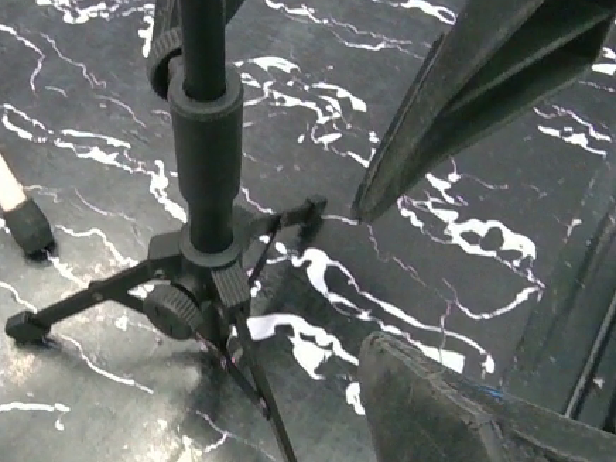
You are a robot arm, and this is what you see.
- If I'm looking through this camera, how far away is point (65, 64) in m? Just the number.
= 0.38
- Depth estimate for point (520, 441), please. Give it in m. Just the number.
= 0.09
- Along the viewing direction, how far away is point (572, 105) in m? Just the number.
= 0.40
- Compute the depth of point (108, 368) in camera coordinates. Give it in m. Just the number.
= 0.27
